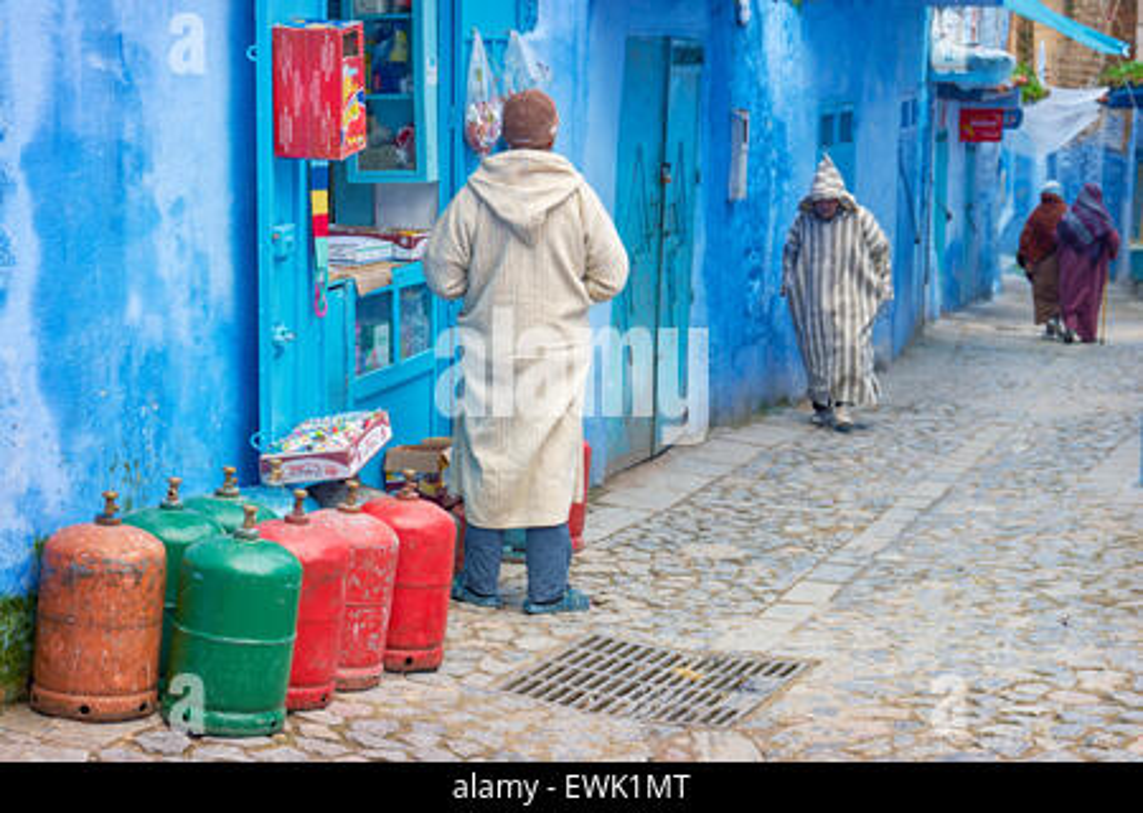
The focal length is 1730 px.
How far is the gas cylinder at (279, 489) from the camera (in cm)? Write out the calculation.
Edge pixels: (245, 497), (321, 497)
Real span: about 25.7 cm
Span in pixels = 321 - 245 = 76 px
Distance = focal length * real span / span in pixels = 1730 * 25.7 / 76 = 585.0 cm
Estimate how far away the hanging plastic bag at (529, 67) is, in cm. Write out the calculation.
Edge pixels: (511, 29), (510, 94)
Real span: about 30.6 cm
Span in pixels = sqrt((511 - 510)^2 + (94 - 29)^2) = 65 px
Distance = focal length * real span / span in pixels = 1730 * 30.6 / 65 = 814.4 cm
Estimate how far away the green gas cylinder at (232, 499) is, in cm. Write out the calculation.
Edge pixels: (225, 465), (272, 519)
Real span: about 22.7 cm
Span in pixels = sqrt((272 - 225)^2 + (519 - 465)^2) = 72 px
Distance = focal length * real span / span in pixels = 1730 * 22.7 / 72 = 545.4 cm
